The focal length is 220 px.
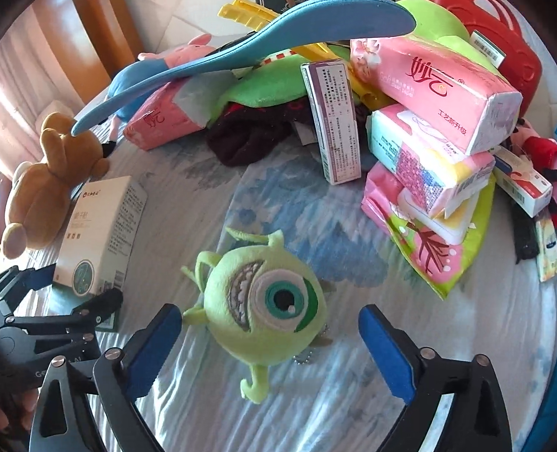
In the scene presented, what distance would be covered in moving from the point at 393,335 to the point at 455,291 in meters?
0.112

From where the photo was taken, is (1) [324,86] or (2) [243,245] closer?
(1) [324,86]

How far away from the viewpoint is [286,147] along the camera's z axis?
8.12 inches

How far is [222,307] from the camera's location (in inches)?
3.90

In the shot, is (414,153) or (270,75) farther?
(270,75)

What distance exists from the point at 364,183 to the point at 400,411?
185 mm

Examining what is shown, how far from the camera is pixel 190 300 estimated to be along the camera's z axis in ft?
0.477

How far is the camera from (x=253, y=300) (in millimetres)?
98

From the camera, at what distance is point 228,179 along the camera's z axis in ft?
0.634

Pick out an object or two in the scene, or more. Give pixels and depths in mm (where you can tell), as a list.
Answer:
- green one-eyed plush monster (266, 306): 98 mm
- red case (507, 47)
- purple carton (332, 120): 142 mm
- blue shoehorn (238, 55): 124 mm

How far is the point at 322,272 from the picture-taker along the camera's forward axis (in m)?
0.150

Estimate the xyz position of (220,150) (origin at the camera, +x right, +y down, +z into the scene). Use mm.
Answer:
(-53, -70, 196)

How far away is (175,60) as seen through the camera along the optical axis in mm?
229

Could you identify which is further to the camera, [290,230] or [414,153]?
[290,230]

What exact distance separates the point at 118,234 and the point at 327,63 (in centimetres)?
20.1

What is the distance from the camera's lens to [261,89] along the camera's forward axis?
14.4cm

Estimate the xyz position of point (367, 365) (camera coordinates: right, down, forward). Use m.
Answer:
(0.060, 0.090, 0.118)
